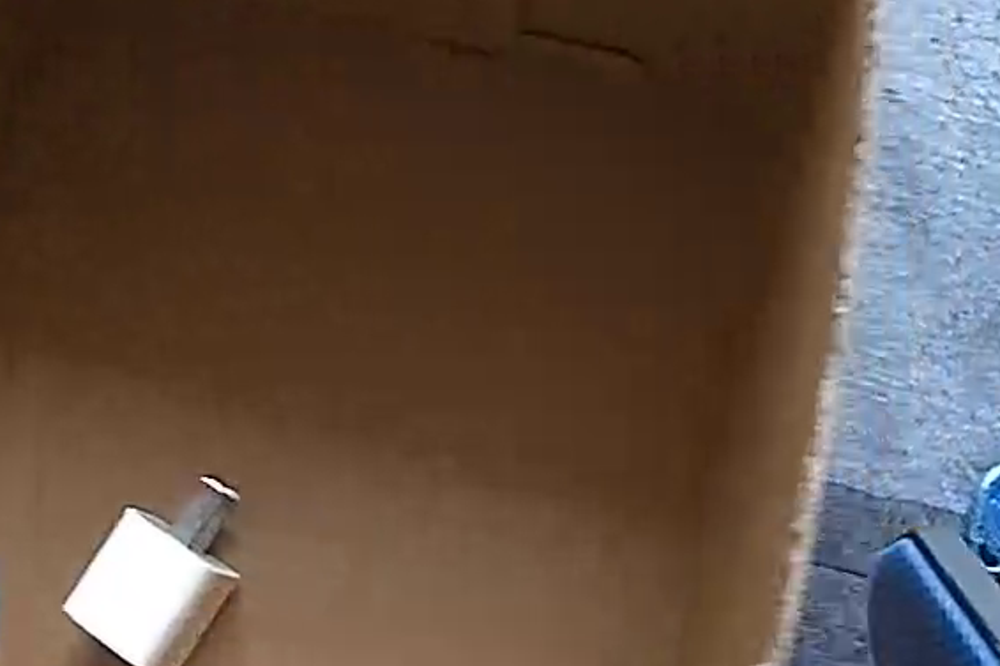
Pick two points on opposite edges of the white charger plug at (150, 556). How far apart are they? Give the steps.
Physical size ≈ 3.0 cm
Opposite edges: (111, 530), (222, 604)
Size in pixels = √((222 − 111)² + (604 − 530)²) = 133 px
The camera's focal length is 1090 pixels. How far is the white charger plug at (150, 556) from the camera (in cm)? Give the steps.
Depth = focal length × physical size ÷ size in pixels = 1090 × 3.0 ÷ 133 = 24.6 cm
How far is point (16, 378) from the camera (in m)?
0.272
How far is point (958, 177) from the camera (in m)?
0.282
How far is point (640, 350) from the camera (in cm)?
26.6
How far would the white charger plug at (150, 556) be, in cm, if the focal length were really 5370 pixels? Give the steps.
Depth = focal length × physical size ÷ size in pixels = 5370 × 3.0 ÷ 133 = 121.1 cm
